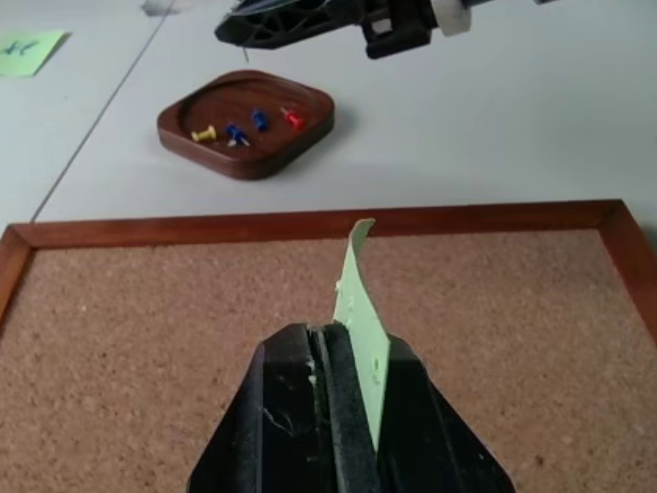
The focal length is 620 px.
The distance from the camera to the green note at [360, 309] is 8.2 centimeters.
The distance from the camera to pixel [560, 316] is 25.6 centimeters.
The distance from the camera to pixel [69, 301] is 26.0 centimeters.
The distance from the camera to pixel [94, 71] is 47.6 centimeters.
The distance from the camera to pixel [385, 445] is 6.4 centimeters.
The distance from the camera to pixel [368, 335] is 7.8 centimeters.
